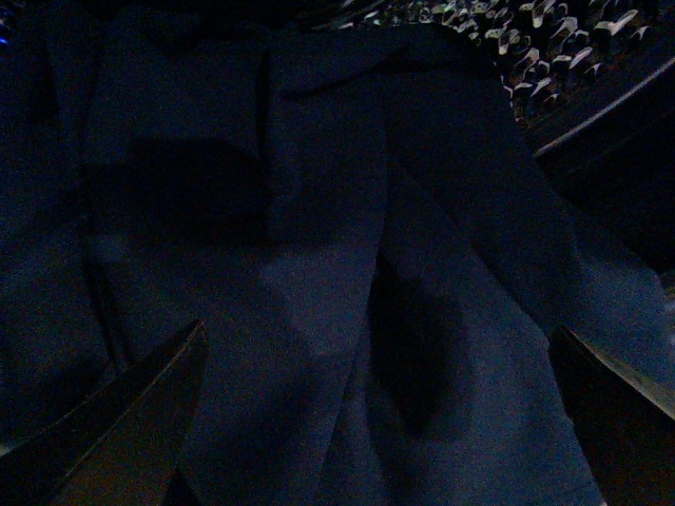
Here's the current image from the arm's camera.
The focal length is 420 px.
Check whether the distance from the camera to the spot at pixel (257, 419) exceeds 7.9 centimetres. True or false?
True

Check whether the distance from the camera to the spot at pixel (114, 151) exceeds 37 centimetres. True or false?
False

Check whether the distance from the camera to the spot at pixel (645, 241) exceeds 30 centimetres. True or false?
False

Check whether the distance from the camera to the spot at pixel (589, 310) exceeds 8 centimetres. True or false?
True

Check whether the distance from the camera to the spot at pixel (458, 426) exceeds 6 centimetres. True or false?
True

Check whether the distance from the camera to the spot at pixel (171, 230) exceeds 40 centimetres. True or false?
False

